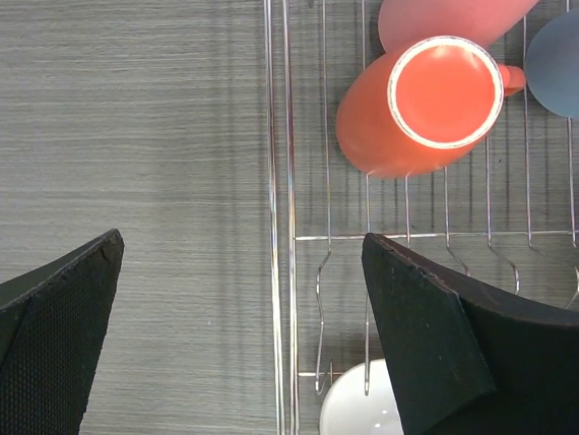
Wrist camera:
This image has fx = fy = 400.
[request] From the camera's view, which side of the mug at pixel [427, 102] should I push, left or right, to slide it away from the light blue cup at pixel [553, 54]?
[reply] right
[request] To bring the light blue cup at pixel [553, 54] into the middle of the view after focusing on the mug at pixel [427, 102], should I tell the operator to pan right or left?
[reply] right
